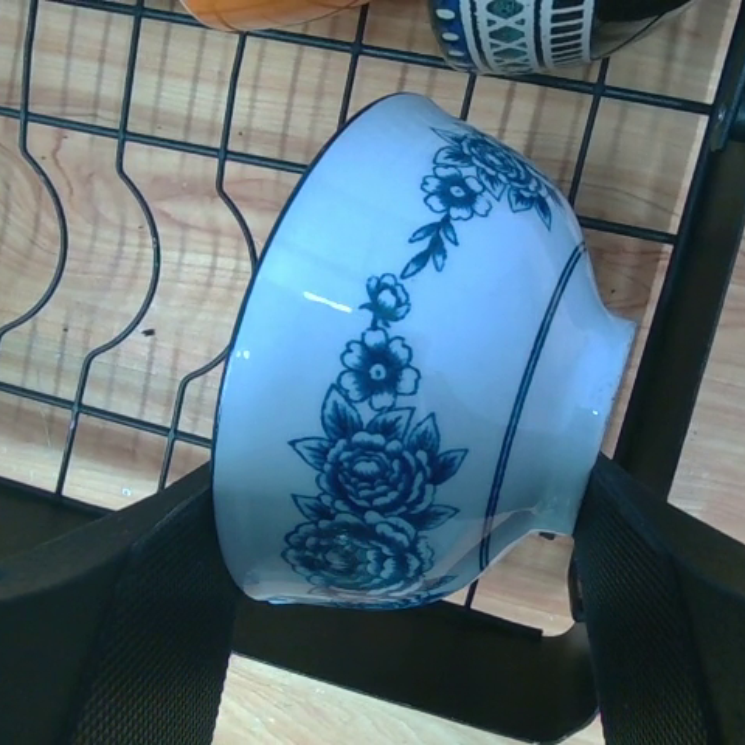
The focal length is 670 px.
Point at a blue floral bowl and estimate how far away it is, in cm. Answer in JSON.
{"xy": [410, 309], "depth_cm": 9.4}
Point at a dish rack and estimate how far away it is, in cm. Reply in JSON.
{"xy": [683, 342], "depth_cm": 15.9}
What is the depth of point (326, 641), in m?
0.177
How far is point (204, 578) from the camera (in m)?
0.076
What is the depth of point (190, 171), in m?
0.230
